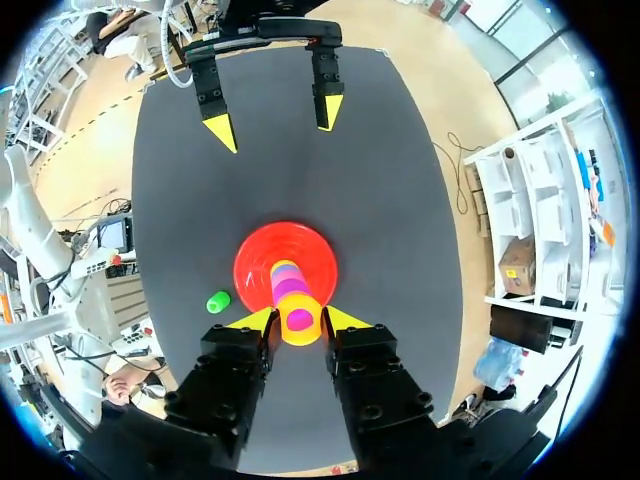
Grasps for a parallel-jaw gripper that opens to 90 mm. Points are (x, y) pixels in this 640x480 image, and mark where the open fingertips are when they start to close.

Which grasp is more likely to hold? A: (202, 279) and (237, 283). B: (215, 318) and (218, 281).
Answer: B

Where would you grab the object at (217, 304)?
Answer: [[211, 290], [230, 310]]

